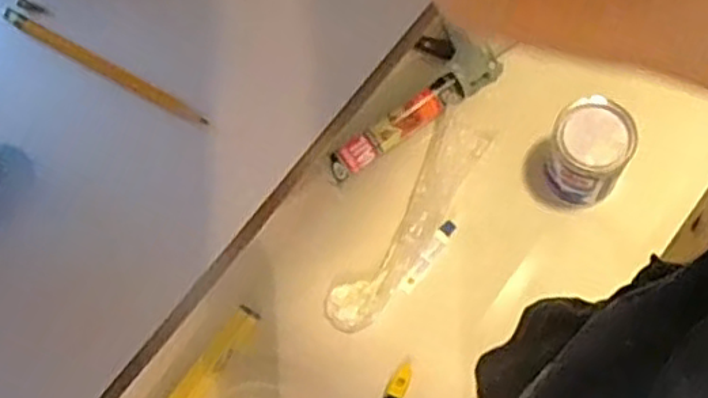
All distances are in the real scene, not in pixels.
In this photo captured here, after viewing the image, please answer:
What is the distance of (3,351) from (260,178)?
0.524ft

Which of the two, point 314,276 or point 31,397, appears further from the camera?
point 314,276

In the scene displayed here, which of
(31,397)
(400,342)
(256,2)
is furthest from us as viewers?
(400,342)

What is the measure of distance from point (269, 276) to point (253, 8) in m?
0.593

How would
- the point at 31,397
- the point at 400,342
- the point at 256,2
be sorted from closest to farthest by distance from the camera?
the point at 31,397 → the point at 256,2 → the point at 400,342

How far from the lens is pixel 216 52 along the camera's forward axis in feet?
1.497

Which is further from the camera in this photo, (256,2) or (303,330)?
(303,330)

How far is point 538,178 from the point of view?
100.8cm

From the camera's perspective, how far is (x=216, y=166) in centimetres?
44.5

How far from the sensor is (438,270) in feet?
3.304

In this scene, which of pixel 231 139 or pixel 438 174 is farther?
pixel 438 174

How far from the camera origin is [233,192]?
0.444 m

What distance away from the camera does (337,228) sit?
40.72 inches

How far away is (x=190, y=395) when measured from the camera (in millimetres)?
980

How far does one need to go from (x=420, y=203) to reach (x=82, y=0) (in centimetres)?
60.9

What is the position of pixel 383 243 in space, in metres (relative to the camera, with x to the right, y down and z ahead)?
(0.041, 0.060, 1.026)

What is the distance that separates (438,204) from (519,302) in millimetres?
168

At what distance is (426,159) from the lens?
1033mm

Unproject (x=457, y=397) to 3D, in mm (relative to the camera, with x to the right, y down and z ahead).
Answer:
(130, 249, 948)

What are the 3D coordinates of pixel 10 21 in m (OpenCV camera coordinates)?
(-0.191, -0.098, 0.462)

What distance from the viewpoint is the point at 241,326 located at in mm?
990

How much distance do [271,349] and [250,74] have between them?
59.9cm

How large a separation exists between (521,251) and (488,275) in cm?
5.3
